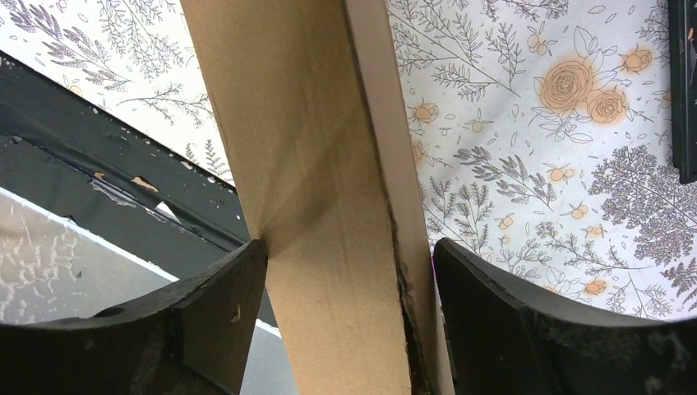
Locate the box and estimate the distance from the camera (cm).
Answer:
(329,164), 12.4 cm

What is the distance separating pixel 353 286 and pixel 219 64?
9.5 centimetres

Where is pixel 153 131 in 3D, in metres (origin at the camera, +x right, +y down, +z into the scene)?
(-0.177, -0.063, 0.315)

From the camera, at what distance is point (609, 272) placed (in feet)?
1.180

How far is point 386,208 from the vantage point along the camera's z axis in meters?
0.122

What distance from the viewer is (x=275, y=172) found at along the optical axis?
0.132m

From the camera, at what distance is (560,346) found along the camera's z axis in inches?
2.32

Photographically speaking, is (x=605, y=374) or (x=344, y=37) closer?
(x=605, y=374)

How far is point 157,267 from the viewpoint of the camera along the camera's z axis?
14.42 inches

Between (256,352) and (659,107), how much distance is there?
0.463m

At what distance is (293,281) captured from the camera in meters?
0.148

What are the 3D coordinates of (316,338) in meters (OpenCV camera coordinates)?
(-0.016, 0.061, 0.157)

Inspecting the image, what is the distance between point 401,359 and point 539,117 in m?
0.251

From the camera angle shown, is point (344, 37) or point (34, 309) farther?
point (34, 309)

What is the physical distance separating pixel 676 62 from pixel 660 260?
0.195 metres

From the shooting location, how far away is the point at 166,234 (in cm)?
35.1

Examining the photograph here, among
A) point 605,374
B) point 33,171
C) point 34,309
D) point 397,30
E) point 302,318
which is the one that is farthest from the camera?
point 34,309

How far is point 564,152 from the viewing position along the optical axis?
1.030 ft
